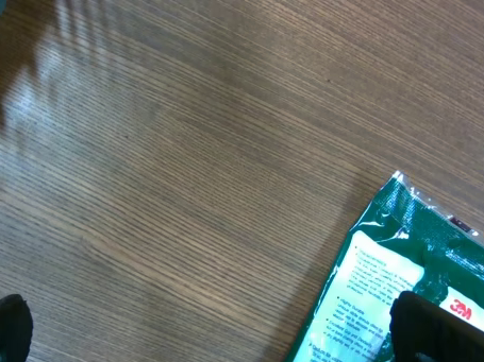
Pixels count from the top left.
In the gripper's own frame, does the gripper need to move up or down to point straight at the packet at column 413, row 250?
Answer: down
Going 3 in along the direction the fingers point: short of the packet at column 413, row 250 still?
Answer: yes
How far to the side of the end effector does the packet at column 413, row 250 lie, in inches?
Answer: right by 5.2 in
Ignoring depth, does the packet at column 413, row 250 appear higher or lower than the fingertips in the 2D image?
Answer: higher
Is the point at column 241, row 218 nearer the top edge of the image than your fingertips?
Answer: yes
